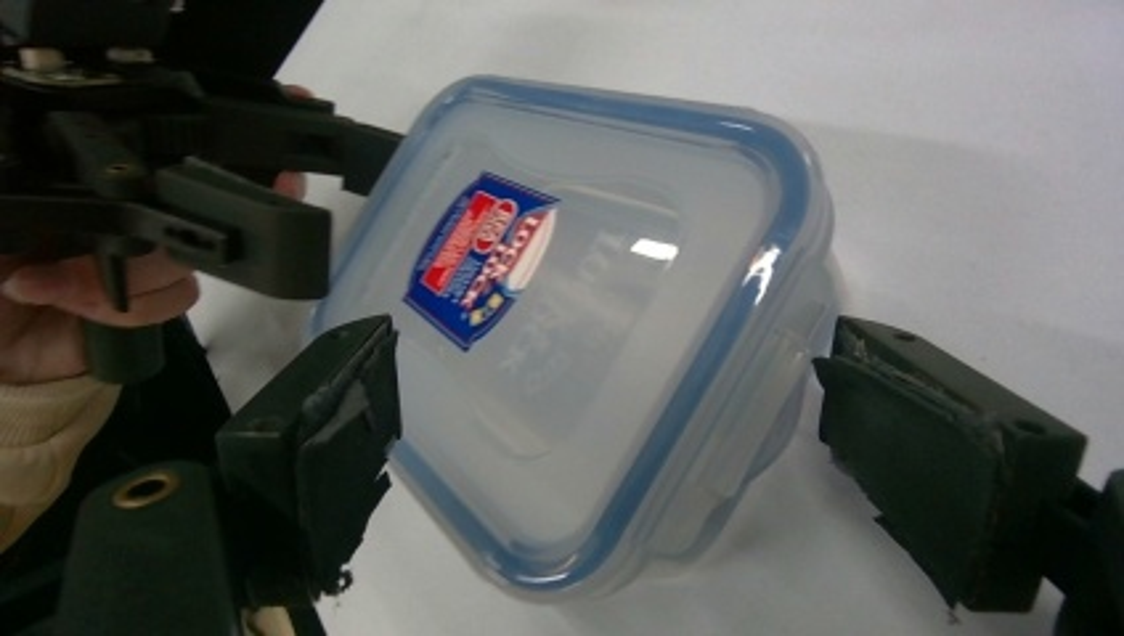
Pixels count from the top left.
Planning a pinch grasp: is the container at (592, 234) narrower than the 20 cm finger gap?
Yep.
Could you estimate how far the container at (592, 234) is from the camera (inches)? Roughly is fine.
4 in.
